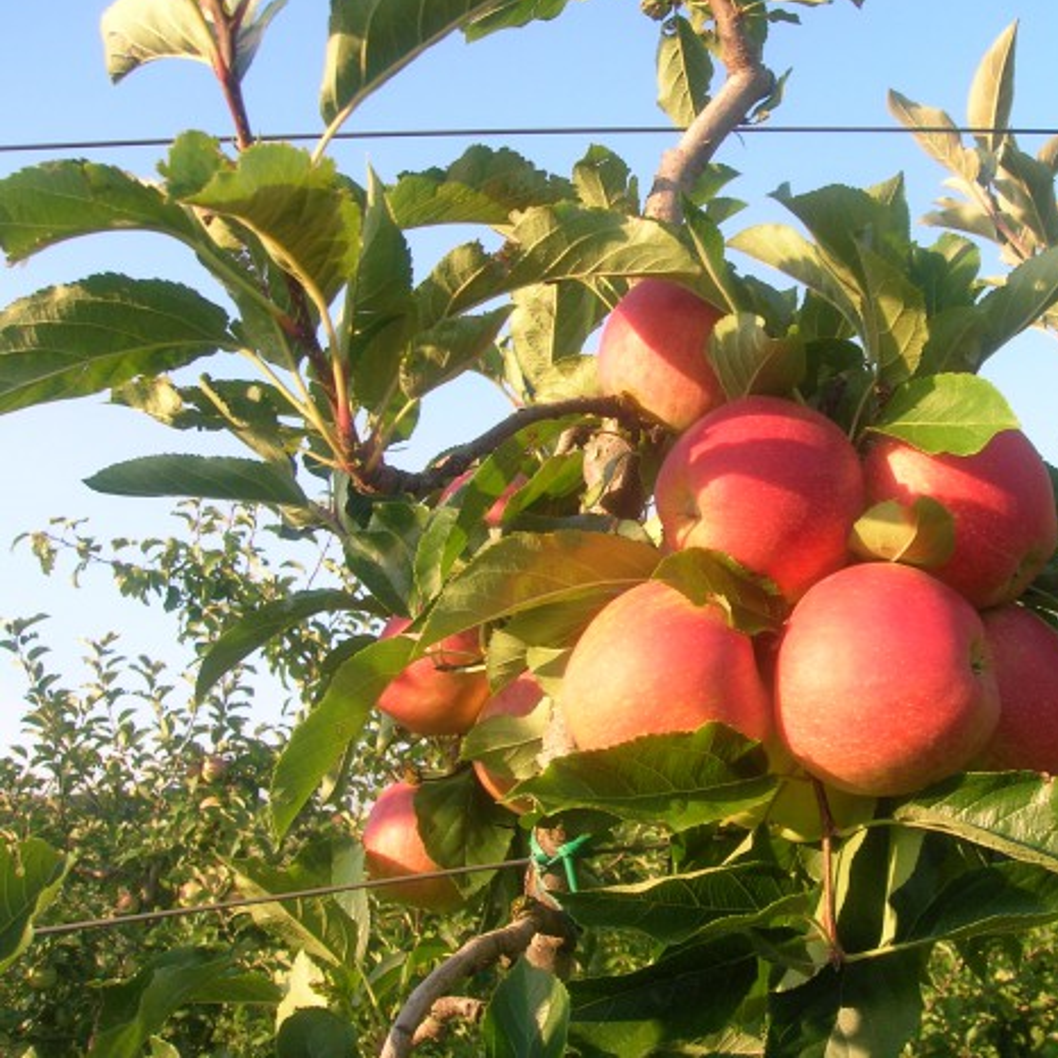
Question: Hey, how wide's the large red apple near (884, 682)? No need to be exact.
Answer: 3 inches

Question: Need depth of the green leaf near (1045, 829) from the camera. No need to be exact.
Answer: 25 inches

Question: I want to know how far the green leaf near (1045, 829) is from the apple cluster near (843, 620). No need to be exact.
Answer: 4 inches

